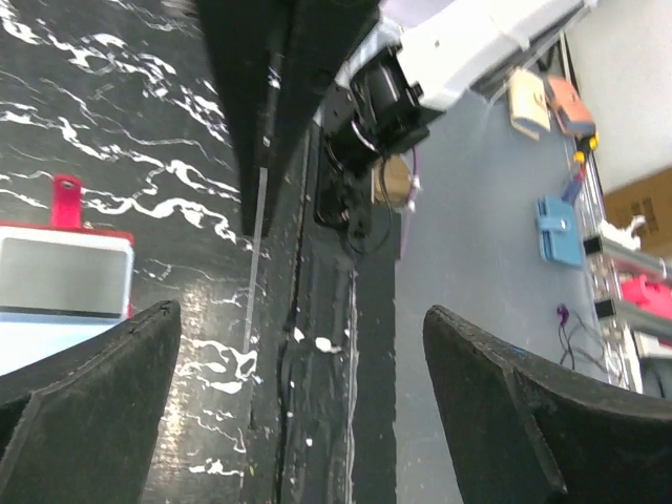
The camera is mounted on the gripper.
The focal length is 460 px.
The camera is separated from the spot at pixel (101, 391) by 9 centimeters.
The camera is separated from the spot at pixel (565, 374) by 9 centimeters.
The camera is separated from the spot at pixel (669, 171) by 203 centimeters.
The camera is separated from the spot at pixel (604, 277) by 76 centimeters.
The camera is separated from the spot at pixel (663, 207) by 201 centimeters.
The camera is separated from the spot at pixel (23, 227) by 33 centimeters.
